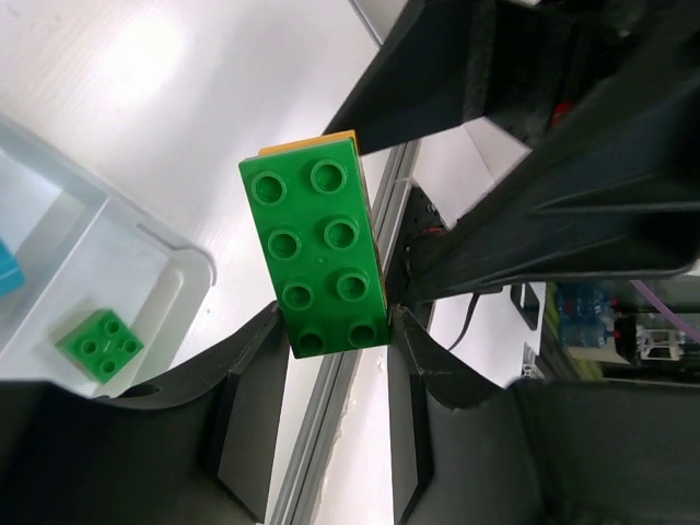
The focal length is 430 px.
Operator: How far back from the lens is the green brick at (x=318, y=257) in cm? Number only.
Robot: 12.3
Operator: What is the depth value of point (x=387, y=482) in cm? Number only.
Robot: 48.0
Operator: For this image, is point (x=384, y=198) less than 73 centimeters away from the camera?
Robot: yes
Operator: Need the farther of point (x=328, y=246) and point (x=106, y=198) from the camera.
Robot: point (x=106, y=198)
